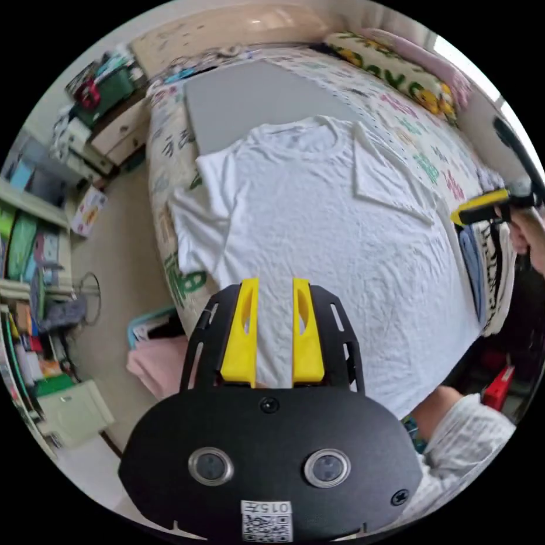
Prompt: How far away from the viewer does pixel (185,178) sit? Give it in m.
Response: 0.372

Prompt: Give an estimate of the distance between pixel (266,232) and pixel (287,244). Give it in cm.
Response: 4.8

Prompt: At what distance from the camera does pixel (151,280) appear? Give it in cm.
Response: 91.0

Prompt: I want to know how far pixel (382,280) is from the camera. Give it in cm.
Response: 29.0

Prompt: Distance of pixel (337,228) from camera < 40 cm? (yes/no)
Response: Yes

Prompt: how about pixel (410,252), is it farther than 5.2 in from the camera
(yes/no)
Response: Yes

